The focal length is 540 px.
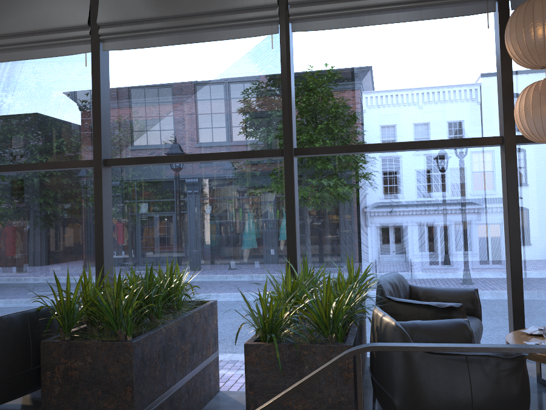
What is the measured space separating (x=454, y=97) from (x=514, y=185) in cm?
1777

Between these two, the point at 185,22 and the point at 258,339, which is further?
the point at 185,22

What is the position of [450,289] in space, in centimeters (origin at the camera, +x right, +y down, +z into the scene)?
(161, 76, 485)

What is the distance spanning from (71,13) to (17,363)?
380cm

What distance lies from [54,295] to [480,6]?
4438 millimetres

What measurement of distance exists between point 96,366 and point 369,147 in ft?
10.1

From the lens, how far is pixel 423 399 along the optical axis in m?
2.91

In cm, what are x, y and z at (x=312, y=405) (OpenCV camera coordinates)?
(25, 126, 340)

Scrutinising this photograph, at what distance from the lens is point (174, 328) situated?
4.36 meters

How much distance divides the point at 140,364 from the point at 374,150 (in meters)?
2.89

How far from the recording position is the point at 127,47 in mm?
5731

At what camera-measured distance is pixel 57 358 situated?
12.4 feet

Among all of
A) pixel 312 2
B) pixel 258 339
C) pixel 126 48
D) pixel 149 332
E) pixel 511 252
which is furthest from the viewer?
pixel 126 48

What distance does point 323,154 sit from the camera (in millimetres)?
5293

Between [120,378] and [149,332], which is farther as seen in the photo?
[149,332]

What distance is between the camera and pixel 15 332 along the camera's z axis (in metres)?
3.77

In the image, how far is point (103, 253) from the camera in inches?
225

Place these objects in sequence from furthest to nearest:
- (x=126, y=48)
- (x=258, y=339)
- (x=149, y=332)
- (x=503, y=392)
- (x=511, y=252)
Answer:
(x=126, y=48) > (x=511, y=252) > (x=149, y=332) > (x=258, y=339) > (x=503, y=392)

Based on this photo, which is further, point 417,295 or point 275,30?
point 275,30

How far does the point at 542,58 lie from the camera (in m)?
3.48

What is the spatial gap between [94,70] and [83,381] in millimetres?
3404

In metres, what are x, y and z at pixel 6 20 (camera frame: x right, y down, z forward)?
(-2.96, -2.04, 5.99)

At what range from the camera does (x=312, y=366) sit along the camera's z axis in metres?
3.40
